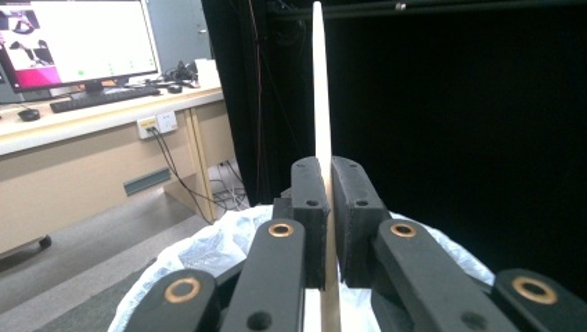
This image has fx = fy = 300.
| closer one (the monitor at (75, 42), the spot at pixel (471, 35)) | the spot at pixel (471, 35) |
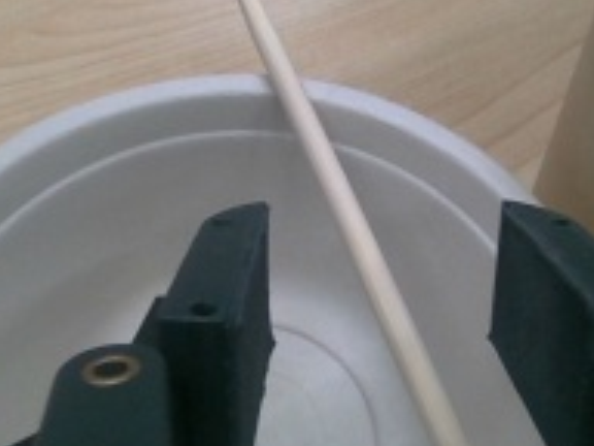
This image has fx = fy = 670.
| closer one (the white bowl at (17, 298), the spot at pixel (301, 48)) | the white bowl at (17, 298) |
